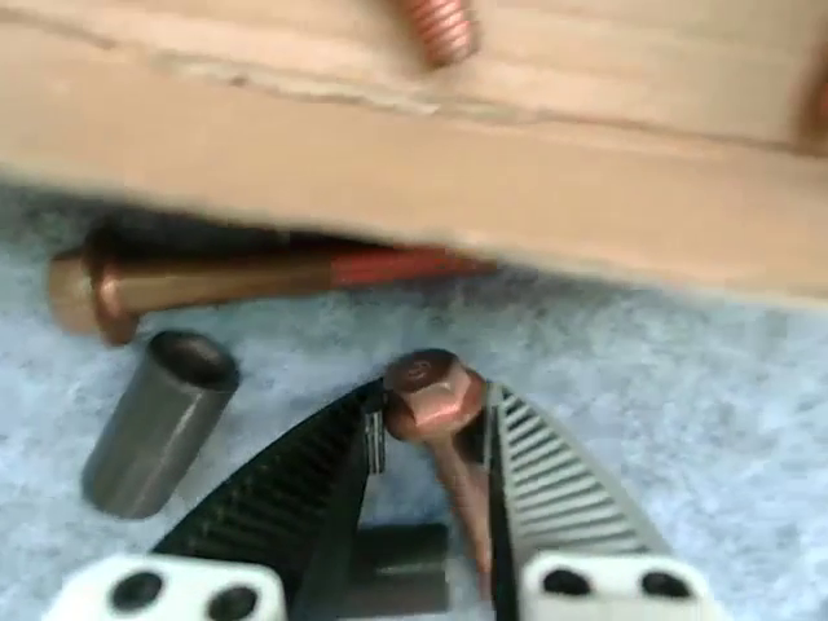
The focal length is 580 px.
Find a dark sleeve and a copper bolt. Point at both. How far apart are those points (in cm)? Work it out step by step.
Dark sleeve: pixel (162, 419), depth ≈ 11.3 cm
Copper bolt: pixel (440, 428), depth ≈ 10.7 cm
Difference in the image plane ≈ 5.3 cm
Depth difference = 11.3 − 10.7 = 0.6 cm
Total distance = √(difference in the image plane² + depth difference²) = √(5.3² + 0.6²) = 5.3 cm
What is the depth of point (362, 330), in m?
0.120
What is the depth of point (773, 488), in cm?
13.0
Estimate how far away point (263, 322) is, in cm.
12.0
